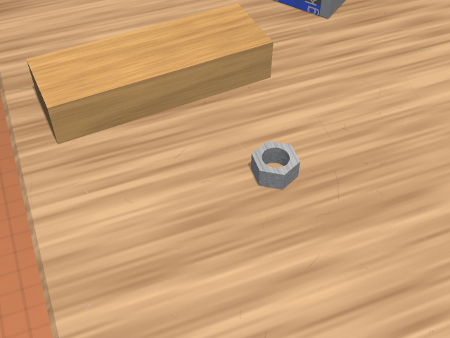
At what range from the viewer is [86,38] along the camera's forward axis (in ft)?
0.948

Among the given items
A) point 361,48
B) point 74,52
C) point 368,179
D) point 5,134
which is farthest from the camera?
point 5,134

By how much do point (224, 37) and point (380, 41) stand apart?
8.2 cm

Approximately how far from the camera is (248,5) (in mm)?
309

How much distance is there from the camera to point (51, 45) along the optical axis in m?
0.285

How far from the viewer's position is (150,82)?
23.9 cm

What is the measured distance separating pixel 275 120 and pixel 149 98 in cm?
5.4

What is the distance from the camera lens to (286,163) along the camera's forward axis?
229mm

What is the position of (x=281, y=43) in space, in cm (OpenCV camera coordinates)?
(2.7, -6.1, 28.7)

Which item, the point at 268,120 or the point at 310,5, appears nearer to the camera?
the point at 268,120

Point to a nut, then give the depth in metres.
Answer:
(275,156), 0.230 metres

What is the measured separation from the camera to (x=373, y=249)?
0.673 feet

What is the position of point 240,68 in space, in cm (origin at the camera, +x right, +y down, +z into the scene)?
(0.7, -4.3, 25.7)

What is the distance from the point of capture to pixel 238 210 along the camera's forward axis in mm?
216

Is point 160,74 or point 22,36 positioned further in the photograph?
point 22,36

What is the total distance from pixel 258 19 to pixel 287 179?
11.3cm

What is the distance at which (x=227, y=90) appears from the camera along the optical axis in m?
0.262

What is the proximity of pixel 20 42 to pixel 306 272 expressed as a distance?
18.1 cm
